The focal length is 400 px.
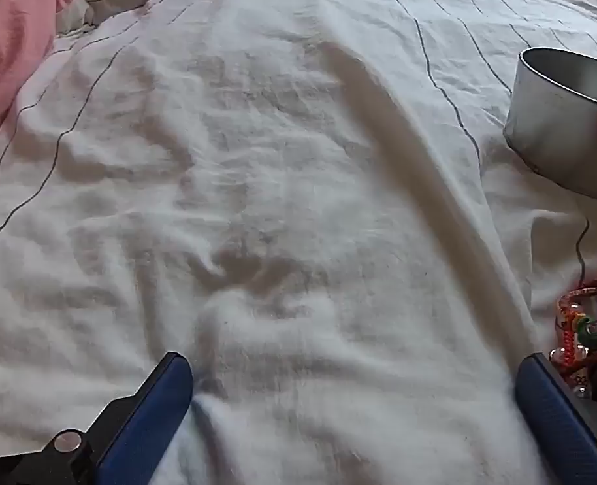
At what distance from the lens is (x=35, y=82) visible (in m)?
0.255

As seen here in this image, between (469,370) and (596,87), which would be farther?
(596,87)

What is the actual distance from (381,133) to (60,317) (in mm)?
154

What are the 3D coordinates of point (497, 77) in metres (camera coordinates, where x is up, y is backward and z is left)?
(0.125, -0.256, -0.144)

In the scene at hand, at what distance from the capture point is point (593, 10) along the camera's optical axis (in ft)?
1.554

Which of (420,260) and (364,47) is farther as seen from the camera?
(364,47)

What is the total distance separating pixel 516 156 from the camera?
18.2 cm

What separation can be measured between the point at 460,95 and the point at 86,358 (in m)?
0.245

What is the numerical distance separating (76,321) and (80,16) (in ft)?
1.483

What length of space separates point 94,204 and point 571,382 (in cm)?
19.7

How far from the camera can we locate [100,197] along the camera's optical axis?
172 millimetres

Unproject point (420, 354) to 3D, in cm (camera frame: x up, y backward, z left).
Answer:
(-3.1, -10.5, -3.3)

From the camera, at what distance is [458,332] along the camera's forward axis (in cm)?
11.0

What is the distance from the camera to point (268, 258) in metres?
0.134

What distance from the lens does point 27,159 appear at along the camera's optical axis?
7.92 inches

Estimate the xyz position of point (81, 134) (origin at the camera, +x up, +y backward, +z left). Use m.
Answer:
(0.062, -0.206, 0.129)

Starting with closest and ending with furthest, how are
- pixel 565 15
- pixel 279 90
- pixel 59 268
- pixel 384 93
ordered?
1. pixel 59 268
2. pixel 384 93
3. pixel 279 90
4. pixel 565 15

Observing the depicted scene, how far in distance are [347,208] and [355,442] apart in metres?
0.088

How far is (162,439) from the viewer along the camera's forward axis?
0.293 feet

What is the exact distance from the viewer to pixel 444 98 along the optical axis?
215 mm

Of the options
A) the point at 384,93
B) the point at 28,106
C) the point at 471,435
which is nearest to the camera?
the point at 471,435

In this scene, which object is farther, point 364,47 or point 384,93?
point 364,47

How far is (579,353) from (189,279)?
0.123 metres
